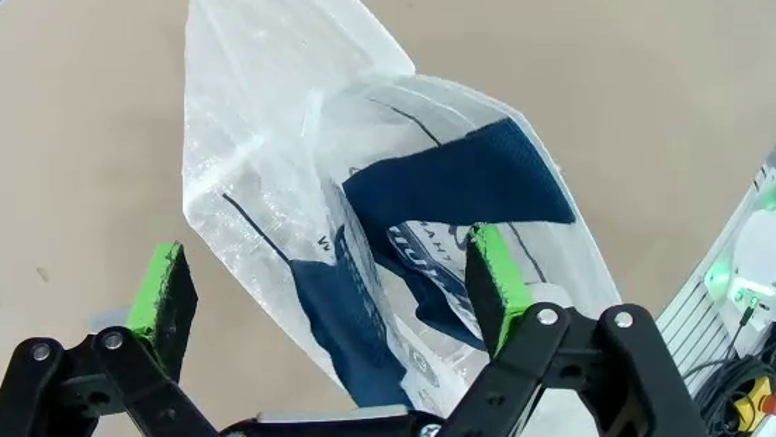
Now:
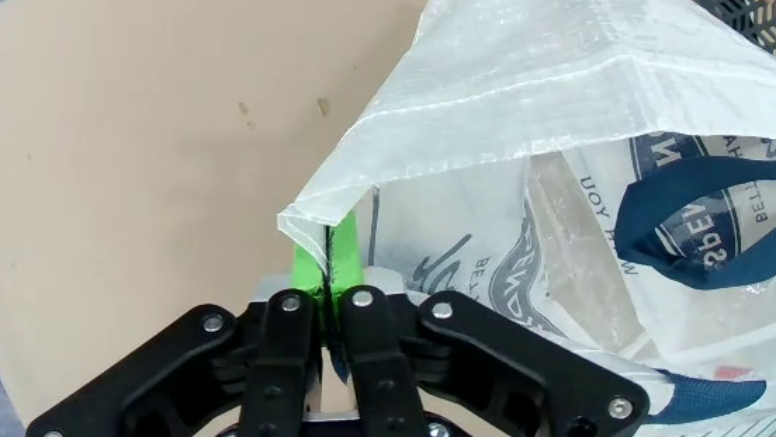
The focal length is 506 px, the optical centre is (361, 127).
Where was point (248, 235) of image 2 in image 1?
hidden
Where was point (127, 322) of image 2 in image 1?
out of view
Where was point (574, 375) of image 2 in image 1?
on the gripper
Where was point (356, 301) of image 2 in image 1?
on the gripper
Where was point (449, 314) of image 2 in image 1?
on the gripper
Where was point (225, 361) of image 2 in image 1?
on the gripper
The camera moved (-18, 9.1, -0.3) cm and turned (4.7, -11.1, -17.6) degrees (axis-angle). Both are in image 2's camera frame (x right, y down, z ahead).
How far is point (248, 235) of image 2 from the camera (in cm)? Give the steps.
Same point in image 1: hidden, so can't triangulate
Depth ≈ 35.8 cm
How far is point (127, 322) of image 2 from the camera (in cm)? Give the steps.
Same point in image 1: out of view, so can't triangulate
Depth ≈ 34.9 cm
